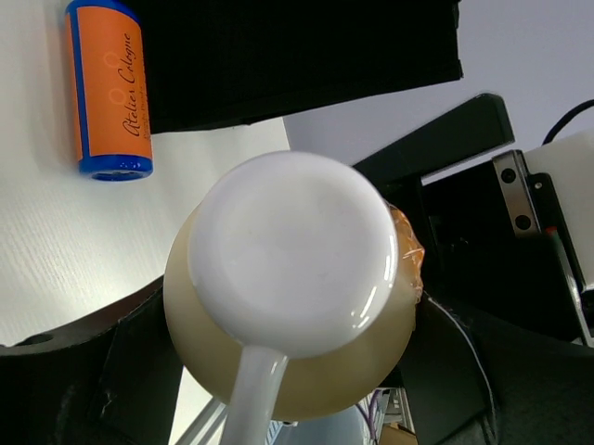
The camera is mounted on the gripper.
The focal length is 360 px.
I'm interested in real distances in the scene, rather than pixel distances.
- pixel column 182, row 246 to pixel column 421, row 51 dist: 0.281 metres
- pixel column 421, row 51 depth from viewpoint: 0.297 metres
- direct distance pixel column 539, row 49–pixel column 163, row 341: 0.701 metres
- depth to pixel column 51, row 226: 0.269 metres
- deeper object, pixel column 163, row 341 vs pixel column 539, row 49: pixel column 539, row 49
